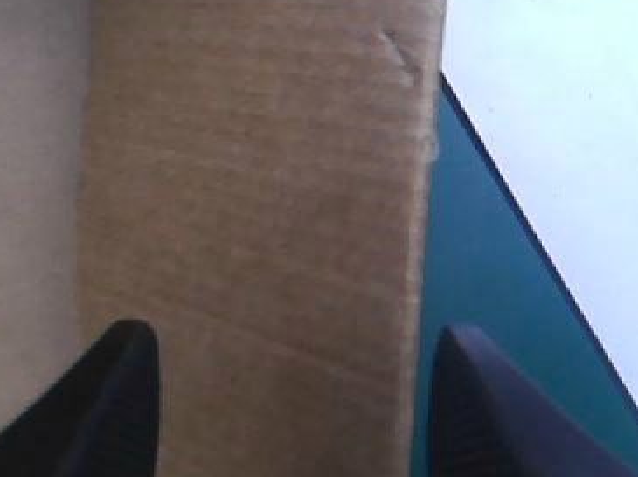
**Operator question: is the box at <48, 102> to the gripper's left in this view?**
yep

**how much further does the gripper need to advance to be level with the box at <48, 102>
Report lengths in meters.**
0.129 meters

